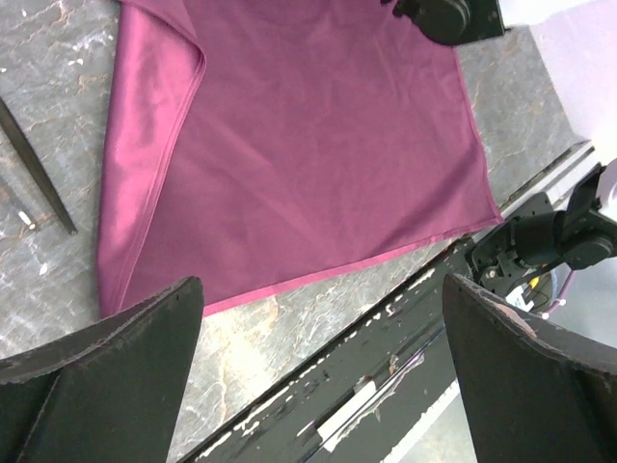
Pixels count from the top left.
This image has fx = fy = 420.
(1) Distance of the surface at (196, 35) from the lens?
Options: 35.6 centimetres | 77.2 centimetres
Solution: 35.6 centimetres
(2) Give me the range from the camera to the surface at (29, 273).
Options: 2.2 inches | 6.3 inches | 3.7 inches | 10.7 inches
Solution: 10.7 inches
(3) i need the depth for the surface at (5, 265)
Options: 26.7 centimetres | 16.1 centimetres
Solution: 26.7 centimetres
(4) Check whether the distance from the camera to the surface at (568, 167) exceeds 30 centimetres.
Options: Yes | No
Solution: Yes
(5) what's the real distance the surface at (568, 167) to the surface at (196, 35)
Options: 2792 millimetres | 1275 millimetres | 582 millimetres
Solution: 582 millimetres
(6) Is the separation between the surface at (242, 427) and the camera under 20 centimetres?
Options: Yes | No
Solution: No
